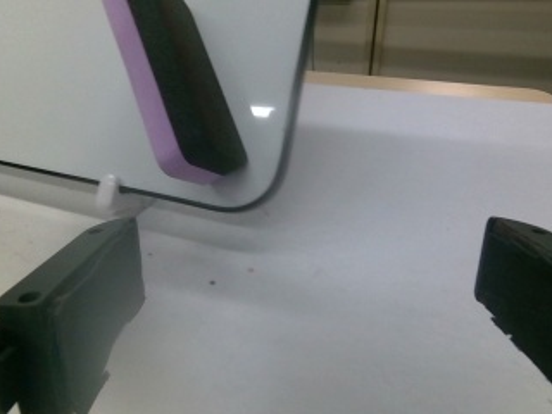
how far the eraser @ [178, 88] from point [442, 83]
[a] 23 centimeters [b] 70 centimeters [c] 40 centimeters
c
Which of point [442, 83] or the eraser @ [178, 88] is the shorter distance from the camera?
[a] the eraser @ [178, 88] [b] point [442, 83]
a
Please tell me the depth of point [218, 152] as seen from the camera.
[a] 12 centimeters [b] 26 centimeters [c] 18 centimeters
c
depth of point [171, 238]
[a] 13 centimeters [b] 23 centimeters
b
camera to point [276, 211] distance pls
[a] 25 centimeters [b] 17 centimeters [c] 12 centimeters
a
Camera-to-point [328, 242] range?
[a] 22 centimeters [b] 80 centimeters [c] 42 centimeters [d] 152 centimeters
a
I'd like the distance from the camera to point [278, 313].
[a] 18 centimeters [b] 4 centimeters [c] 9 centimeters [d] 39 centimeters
a
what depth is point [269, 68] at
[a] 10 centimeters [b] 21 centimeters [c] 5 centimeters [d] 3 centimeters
b
